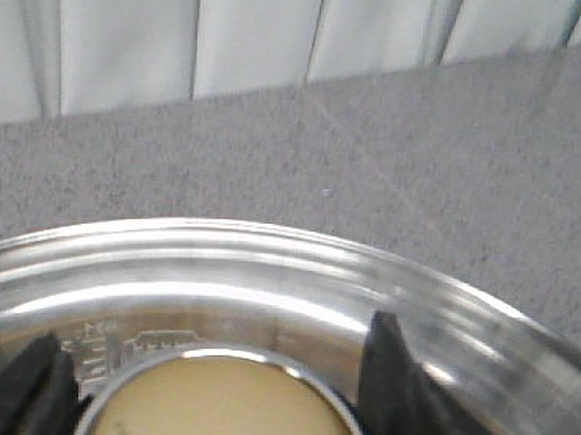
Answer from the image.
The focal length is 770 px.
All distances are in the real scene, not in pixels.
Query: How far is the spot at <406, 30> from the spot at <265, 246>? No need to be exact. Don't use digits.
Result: Forty-three centimetres
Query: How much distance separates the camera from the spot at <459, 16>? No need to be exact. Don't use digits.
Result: Sixty-two centimetres
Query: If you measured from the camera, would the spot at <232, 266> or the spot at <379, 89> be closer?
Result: The spot at <232, 266>
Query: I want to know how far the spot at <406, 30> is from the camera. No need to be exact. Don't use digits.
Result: Sixty-one centimetres
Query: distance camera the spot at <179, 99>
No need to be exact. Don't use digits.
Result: Fifty-four centimetres
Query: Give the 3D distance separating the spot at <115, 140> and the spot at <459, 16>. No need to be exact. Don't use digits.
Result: Thirty centimetres
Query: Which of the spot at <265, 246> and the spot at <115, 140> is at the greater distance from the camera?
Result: The spot at <115, 140>
